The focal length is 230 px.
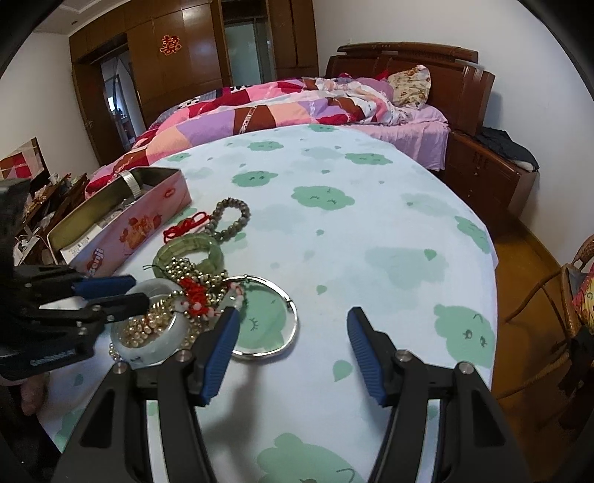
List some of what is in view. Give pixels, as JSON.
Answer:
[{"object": "silver bangle", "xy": [293, 309]}]

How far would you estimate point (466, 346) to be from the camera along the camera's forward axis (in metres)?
0.105

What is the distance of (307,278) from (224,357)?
0.096 metres

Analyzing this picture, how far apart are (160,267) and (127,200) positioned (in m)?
0.215

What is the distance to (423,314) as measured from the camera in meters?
0.130

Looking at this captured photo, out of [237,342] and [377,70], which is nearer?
[237,342]

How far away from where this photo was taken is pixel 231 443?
0.091m

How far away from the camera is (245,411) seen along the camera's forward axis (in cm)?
10.6

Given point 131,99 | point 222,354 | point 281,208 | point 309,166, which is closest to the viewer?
point 222,354

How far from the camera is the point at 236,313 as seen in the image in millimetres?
116

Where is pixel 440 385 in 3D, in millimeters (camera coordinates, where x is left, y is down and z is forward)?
(-54, 47, 58)

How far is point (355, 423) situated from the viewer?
0.093m

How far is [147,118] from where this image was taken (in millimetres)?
2337

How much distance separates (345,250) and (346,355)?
0.090 m

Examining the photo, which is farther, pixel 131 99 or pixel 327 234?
pixel 131 99

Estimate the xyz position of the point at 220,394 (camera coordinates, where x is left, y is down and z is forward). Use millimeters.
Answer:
(42, 85, 115)

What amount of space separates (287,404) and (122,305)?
12.6 cm

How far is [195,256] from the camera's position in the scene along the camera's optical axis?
0.205 metres
